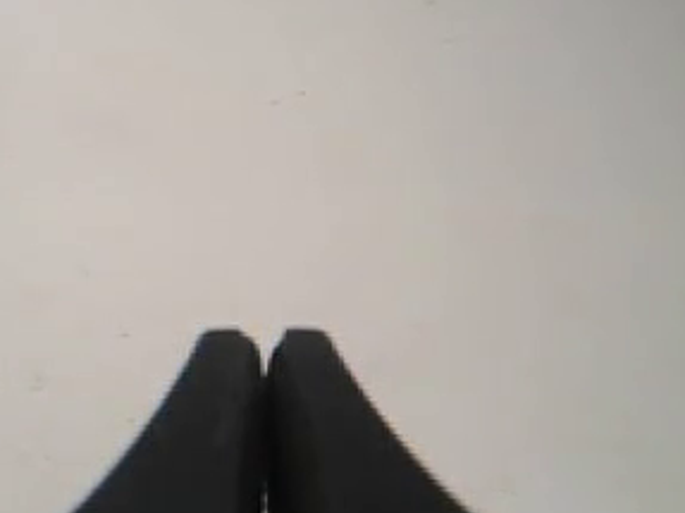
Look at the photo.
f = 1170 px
(1) Is distance camera to point x=91, y=213 smaller than 0.26 m?
Solution: nope
(2) Is distance camera to point x=466, y=464 smaller than 0.75 m?
Solution: yep
(3) Is distance camera to point x=182, y=416 smaller than 0.2 m?
Solution: yep
(4) Is distance camera to point x=368, y=323 smaller than 0.7 m?
Solution: yep
